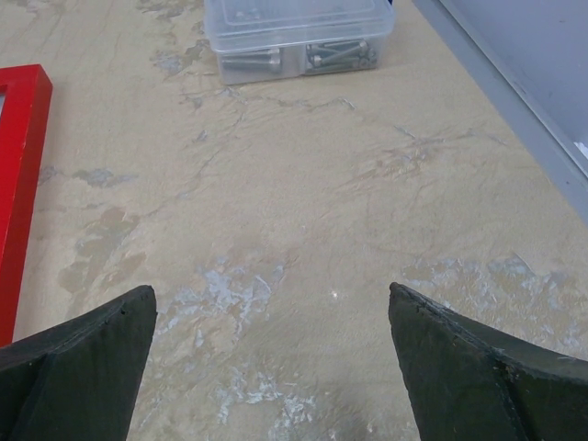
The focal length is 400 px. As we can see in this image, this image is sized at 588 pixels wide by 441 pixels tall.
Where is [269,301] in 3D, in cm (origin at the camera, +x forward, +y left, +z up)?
(21.4, 1.3, -4.4)

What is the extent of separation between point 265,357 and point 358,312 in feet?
0.18

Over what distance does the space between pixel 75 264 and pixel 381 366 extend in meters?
0.18

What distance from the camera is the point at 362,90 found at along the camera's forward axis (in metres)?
0.31

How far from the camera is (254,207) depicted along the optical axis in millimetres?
247

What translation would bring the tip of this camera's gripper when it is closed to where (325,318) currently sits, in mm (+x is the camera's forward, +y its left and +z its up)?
(62, -25, -23)

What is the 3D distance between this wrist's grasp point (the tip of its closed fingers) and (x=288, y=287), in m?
0.07

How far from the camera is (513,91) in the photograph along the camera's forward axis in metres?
0.34

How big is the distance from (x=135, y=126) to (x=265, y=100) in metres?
0.10

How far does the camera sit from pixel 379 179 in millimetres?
261

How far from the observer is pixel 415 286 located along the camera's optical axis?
0.22m

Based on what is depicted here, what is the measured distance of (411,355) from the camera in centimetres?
12.4

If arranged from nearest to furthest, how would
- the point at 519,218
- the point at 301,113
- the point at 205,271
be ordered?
the point at 205,271
the point at 519,218
the point at 301,113

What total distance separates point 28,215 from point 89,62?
15.6 centimetres

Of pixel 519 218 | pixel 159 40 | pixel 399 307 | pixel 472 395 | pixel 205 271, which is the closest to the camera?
pixel 472 395

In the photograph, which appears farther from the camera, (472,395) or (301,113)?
(301,113)

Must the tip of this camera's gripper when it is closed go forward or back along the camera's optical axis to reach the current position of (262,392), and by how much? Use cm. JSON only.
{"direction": "forward", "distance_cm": 4.1}

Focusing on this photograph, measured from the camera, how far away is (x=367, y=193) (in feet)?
0.83

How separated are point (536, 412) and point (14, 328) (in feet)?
0.76

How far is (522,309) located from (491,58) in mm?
248

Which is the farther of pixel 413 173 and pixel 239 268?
pixel 413 173

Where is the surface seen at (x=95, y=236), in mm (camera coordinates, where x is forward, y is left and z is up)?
(232, 119, -10)

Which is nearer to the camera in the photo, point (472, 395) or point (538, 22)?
point (472, 395)

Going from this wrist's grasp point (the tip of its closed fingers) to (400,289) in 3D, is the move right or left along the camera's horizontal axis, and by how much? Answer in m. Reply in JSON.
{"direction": "right", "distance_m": 0.045}

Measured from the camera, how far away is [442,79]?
0.32 metres

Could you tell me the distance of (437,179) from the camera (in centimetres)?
26.2

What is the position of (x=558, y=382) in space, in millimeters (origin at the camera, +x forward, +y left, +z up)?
(61, -40, -25)
